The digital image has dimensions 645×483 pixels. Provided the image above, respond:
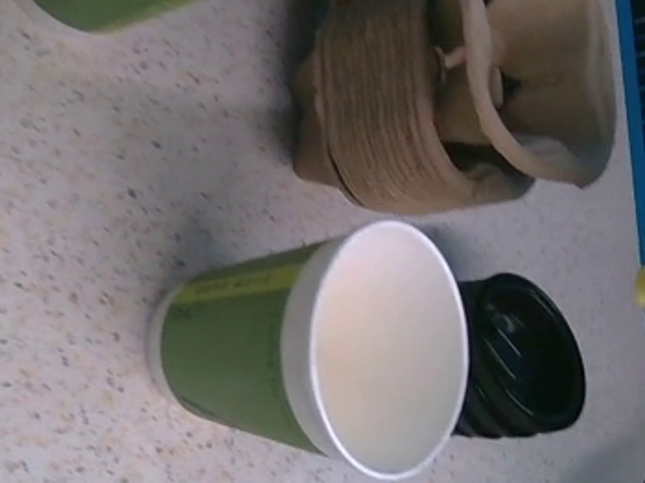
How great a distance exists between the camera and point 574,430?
23.02 inches

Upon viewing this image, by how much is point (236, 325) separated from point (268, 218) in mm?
116

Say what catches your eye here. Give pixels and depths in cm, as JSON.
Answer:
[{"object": "black lid", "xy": [529, 354], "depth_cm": 42.2}]

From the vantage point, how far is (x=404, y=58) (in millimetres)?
299

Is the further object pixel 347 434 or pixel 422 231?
pixel 422 231

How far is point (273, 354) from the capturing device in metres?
0.23

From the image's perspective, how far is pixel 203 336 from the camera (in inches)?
10.45

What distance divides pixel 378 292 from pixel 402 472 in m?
0.07

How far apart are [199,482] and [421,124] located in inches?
7.17

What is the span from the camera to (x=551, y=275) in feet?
1.91

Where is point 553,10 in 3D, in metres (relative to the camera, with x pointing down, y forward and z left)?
(-0.105, 0.331, -0.105)

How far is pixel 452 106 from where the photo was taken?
0.953 feet

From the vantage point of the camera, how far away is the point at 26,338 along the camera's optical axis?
10.34 inches

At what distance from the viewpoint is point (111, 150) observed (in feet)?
0.97

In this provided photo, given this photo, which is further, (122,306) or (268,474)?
(268,474)

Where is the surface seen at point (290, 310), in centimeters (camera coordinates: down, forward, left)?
(2.2, 23.0, 1.1)

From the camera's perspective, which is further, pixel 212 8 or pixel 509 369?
pixel 509 369

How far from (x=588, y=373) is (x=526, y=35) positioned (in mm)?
366
